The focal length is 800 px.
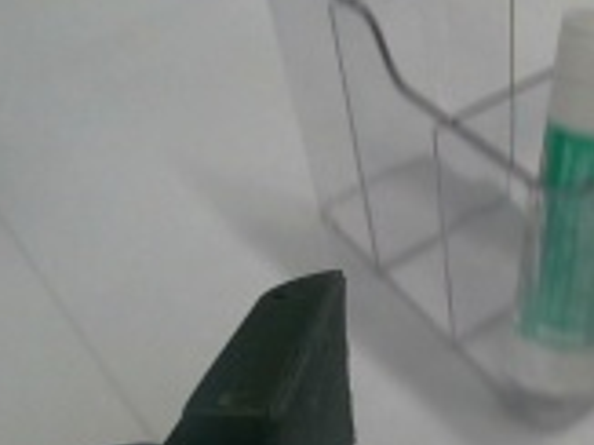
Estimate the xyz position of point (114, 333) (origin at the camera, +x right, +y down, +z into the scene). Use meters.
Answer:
(-0.057, 0.036, 0.270)

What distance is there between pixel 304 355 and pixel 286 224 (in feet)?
0.696

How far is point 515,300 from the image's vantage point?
18.5 centimetres

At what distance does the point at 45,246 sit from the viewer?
310mm

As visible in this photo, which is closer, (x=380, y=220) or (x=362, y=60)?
(x=362, y=60)

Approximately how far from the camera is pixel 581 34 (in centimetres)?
20.3

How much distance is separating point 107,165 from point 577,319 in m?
0.218

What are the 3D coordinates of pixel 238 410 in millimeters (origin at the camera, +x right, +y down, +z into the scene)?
(-5, 17, 72)

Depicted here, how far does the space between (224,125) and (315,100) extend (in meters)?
0.113

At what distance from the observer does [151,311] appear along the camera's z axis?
275 millimetres

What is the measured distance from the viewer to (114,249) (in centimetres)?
30.2

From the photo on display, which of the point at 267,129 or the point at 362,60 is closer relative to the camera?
the point at 362,60

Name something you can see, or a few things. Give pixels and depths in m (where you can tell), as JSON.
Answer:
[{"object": "glue stick", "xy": [581, 180]}, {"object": "organizer", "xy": [497, 162], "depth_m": 0.163}]

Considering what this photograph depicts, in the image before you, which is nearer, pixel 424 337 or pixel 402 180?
pixel 402 180

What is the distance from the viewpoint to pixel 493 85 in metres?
0.247

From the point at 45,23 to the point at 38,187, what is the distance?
13.8 cm

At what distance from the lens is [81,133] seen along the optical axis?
0.363 meters

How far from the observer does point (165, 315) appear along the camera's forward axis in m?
0.271
